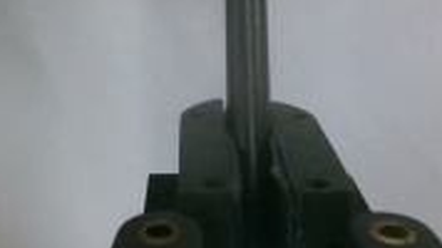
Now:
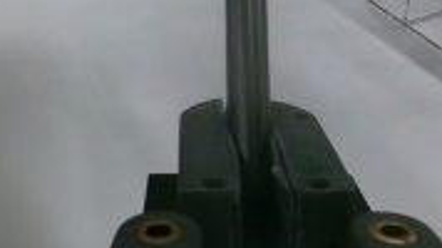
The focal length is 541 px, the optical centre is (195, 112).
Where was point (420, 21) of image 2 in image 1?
out of view
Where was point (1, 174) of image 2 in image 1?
[9, 33]
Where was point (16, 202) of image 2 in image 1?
[25, 59]
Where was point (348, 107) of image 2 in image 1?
out of view
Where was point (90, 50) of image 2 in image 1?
out of view
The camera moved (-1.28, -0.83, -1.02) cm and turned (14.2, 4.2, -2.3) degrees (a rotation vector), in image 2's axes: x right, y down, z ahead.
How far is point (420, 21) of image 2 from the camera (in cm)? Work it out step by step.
Same point in image 1: out of view, so can't triangulate
Depth ~ 30.8 cm
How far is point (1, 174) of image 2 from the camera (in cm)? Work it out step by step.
Same point in image 1: (9, 33)
Lens distortion: small
Corrected for the turn = (9, 33) rotated by (-14.2, -4.2, 2.3) degrees = (-35, 159)
Disparity in x = -35 - 1 = -36 px
Pixels from centre = -35 - 195 = -230 px
Depth = (focal length * move right - pixels from centre * move ahead) / disparity = (541 * (-1.28) - (-230) * (-1.02)) / (-36) = (-692.48 - 234.6) / (-36) = -927.08 / (-36) = 25.8 cm
